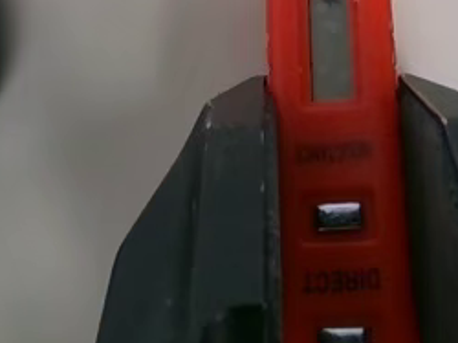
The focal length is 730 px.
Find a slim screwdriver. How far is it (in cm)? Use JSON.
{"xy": [328, 43], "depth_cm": 8.9}
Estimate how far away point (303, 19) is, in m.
0.09
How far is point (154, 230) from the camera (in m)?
0.07
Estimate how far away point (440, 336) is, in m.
0.07
